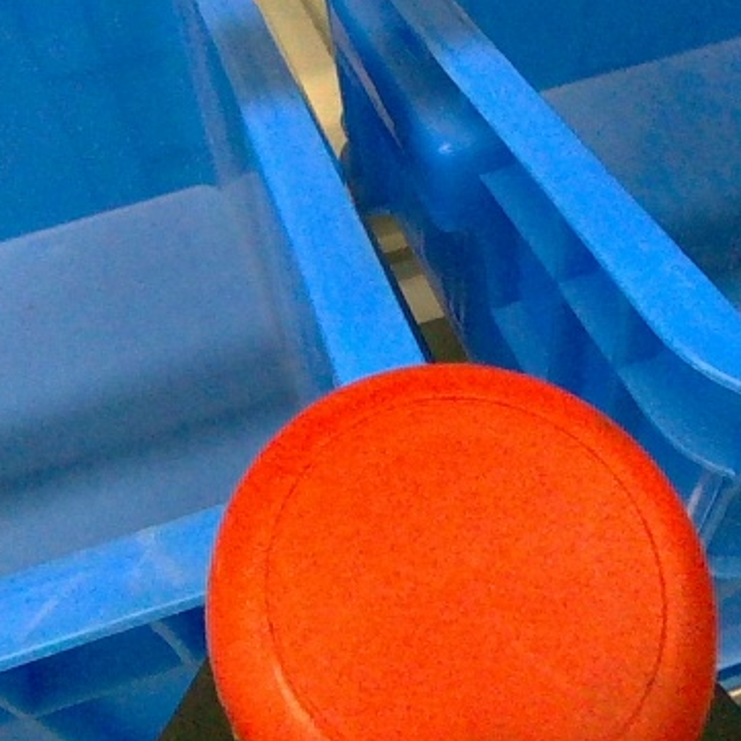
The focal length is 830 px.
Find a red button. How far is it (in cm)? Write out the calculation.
Location: (460, 598)
Edge pixels: (208, 605), (713, 605)
Apparent size = 713 - 208 = 505 px
True size: about 3.8 cm
Depth = focal length * true size / apparent size = 830 * 3.8 / 505 = 6.2 cm
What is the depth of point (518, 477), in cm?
6.4
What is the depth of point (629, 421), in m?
0.18
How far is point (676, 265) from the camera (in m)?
0.14
